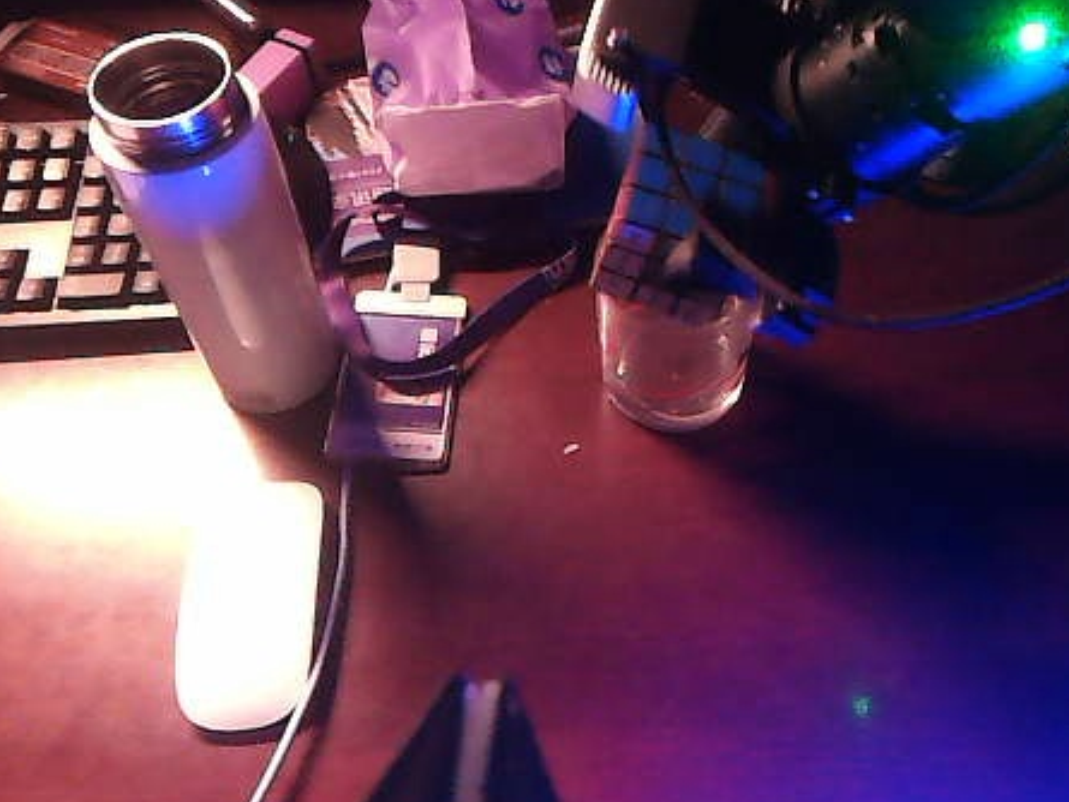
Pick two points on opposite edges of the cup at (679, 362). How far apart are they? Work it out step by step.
True span ≈ 6.9 cm
Endpoints: (601, 362), (745, 362)
Span in pixels = 745 - 601 = 144 px
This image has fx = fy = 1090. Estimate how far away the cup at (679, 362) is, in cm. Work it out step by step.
Depth = focal length * true span / span in pixels = 1090 * 6.9 / 144 = 52.2 cm
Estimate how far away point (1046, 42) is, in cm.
31.7
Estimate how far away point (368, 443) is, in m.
0.544
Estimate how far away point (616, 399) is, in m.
0.548
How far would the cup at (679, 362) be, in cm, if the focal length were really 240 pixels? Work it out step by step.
Depth = focal length * true span / span in pixels = 240 * 6.9 / 144 = 11.5 cm
